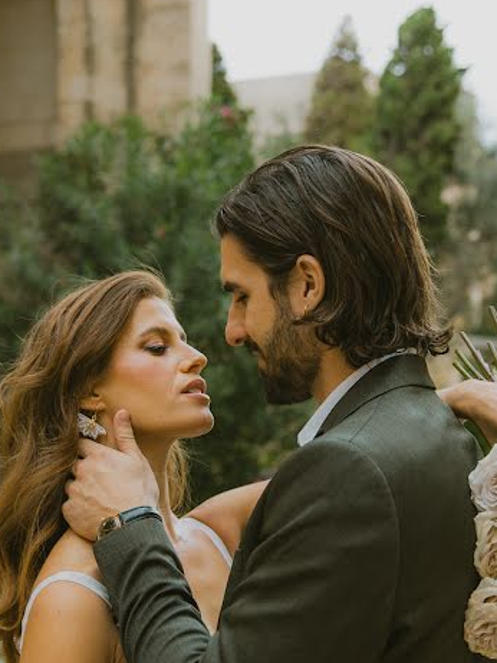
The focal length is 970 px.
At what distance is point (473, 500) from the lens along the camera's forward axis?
6.08 feet

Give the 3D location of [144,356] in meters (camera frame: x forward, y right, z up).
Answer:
(2.62, -0.28, -0.07)

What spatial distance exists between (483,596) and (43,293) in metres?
5.43

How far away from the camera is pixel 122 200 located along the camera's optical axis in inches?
262

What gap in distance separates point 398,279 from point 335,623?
2.50 ft

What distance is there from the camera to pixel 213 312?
6276 millimetres

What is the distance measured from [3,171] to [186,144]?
281cm

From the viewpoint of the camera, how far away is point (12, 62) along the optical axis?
926 cm

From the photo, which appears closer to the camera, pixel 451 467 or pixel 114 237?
pixel 451 467

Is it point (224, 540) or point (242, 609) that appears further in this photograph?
point (224, 540)

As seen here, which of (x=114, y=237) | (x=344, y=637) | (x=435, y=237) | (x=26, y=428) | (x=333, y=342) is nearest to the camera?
(x=344, y=637)

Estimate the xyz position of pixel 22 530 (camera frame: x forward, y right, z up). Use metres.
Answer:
(2.56, -0.60, -0.53)

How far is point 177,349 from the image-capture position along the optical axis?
266cm

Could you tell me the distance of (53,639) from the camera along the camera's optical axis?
2.13 m

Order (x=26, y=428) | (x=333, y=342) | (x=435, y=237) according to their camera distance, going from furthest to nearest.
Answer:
(x=435, y=237), (x=26, y=428), (x=333, y=342)

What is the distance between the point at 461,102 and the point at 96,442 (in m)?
17.8

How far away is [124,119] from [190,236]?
1591mm

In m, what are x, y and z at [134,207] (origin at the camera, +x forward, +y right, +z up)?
(6.62, -0.78, 0.85)

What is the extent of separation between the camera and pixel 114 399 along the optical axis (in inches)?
102

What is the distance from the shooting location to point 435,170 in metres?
14.2

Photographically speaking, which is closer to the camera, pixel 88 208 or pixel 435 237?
pixel 88 208

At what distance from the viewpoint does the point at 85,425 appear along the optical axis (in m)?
2.62

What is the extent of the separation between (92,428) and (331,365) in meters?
0.85
